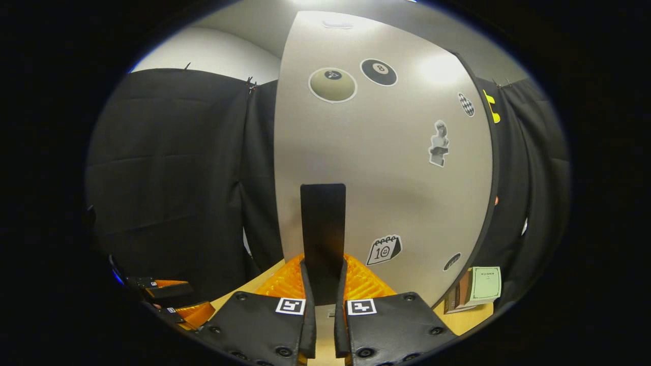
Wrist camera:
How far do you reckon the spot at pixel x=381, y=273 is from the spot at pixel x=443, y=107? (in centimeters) 24 cm.
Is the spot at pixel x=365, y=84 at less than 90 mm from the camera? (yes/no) No.
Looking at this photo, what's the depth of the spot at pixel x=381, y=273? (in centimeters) 15 cm.
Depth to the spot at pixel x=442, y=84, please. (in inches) 5 in.
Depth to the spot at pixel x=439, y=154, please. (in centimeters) 15 cm.
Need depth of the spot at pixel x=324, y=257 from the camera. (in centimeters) 10 cm.
